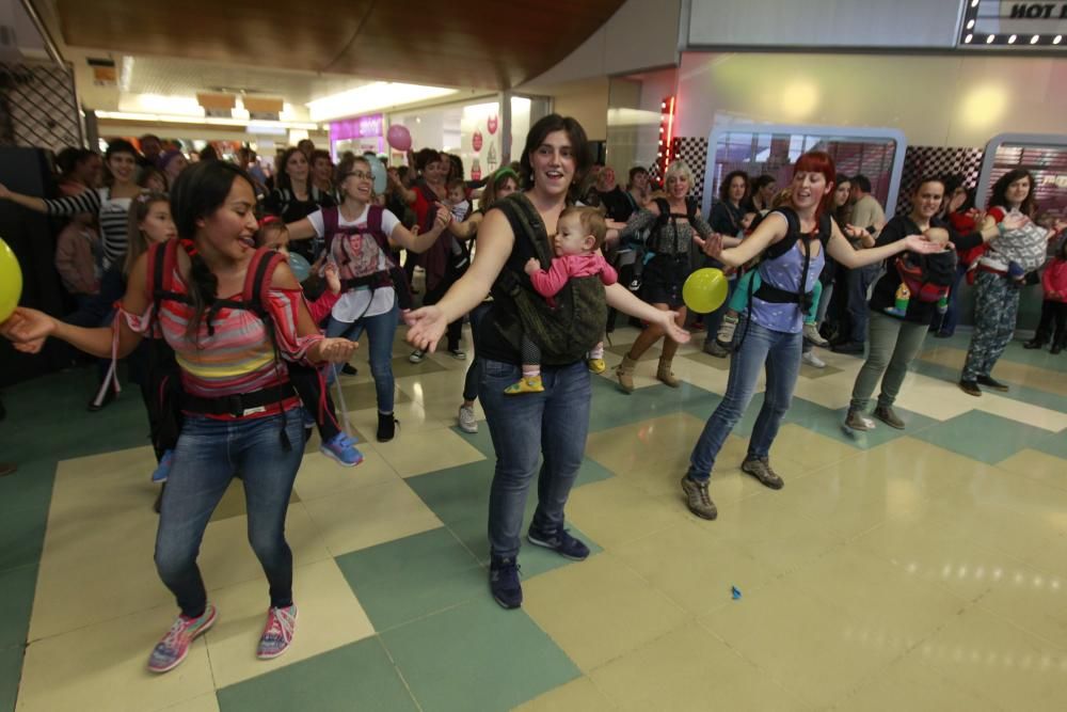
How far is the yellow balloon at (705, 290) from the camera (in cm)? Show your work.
Edge pixels: (682, 290), (729, 290)
True size ≈ 23.5 cm
Size in pixels = 729 - 682 = 47 px
Focal length ≈ 610 px
Depth = focal length × true size / size in pixels = 610 × 23.5 / 47 = 305.0 cm
